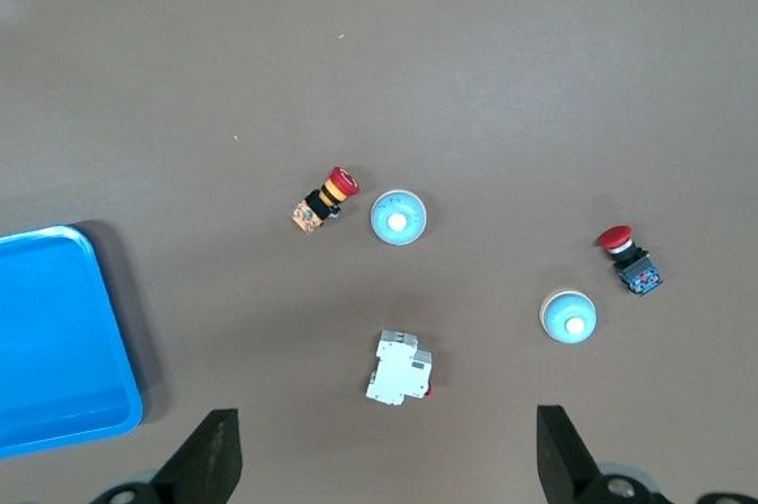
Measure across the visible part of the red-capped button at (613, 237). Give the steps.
True span ~ 3.6 cm
Opposite edges: (600, 243), (632, 231)
Span in pixels = sqrt((632 - 600)**2 + (243 - 231)**2) = 34 px
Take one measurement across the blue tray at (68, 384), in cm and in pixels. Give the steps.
True span ~ 26.5 cm
Opposite edges: (33, 231), (73, 443)
Span in pixels = sqrt((73 - 33)**2 + (443 - 231)**2) = 216 px
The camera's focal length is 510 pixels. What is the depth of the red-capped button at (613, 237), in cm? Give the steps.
Distance = focal length * true span / span in pixels = 510 * 3.6 / 34 = 54.0 cm
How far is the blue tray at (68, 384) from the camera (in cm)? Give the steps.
Distance = focal length * true span / span in pixels = 510 * 26.5 / 216 = 62.6 cm
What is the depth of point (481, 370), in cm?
62.2
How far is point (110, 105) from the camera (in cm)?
57.8
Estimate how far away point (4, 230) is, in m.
0.604
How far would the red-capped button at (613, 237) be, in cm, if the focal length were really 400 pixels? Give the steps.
Distance = focal length * true span / span in pixels = 400 * 3.6 / 34 = 42.4 cm
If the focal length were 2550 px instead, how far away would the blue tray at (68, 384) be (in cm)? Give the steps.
Distance = focal length * true span / span in pixels = 2550 * 26.5 / 216 = 312.8 cm
